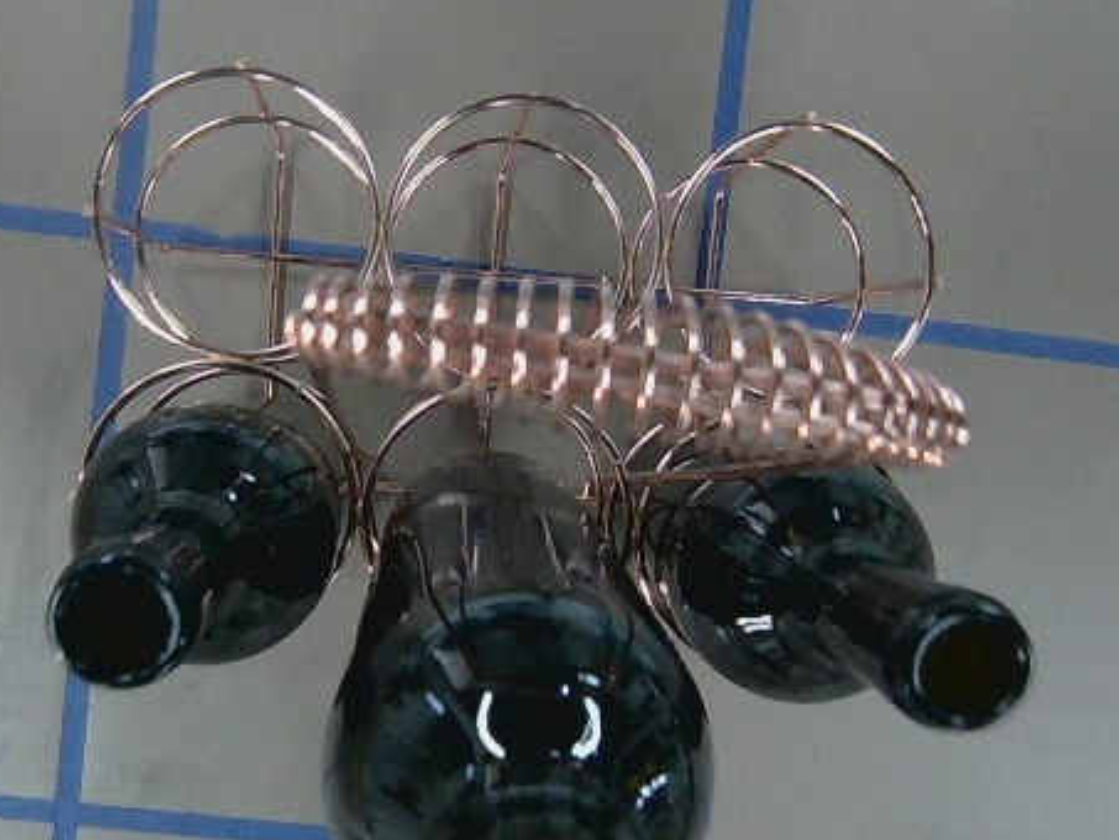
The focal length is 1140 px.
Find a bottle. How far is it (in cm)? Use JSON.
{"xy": [206, 507], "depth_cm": 27.4}
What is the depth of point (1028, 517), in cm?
48.0
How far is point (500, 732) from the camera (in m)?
0.185
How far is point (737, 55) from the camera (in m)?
0.460
